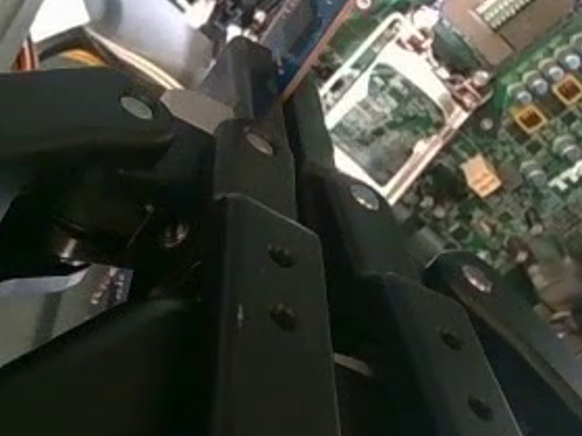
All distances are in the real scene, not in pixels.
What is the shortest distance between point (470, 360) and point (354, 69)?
223 mm

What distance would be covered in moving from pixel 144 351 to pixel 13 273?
30mm

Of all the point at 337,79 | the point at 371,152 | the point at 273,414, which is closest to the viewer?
the point at 273,414

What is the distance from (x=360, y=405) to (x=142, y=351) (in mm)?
23

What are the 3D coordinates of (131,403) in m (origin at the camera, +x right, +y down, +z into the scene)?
(-0.014, 0.016, 0.075)

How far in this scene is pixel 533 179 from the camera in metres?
0.346

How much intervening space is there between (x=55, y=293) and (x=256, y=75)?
5.5cm

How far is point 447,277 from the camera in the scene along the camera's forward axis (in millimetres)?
116

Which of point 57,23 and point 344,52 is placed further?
point 344,52

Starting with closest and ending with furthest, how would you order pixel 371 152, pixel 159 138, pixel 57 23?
pixel 159 138 → pixel 57 23 → pixel 371 152

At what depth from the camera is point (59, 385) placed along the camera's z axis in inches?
2.85

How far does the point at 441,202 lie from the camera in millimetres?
352

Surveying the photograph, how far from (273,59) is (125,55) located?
17.8 centimetres

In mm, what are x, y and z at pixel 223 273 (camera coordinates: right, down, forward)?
(-7, 6, 85)

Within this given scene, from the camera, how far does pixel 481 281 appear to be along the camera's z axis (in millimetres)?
119

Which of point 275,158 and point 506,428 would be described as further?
point 275,158

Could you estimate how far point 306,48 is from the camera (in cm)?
14.2

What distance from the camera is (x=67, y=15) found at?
0.270 metres

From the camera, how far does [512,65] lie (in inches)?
12.52

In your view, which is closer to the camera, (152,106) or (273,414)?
(273,414)

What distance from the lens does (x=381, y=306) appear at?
0.317 ft

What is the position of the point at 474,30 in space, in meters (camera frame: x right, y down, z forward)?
(0.068, -0.070, 0.305)
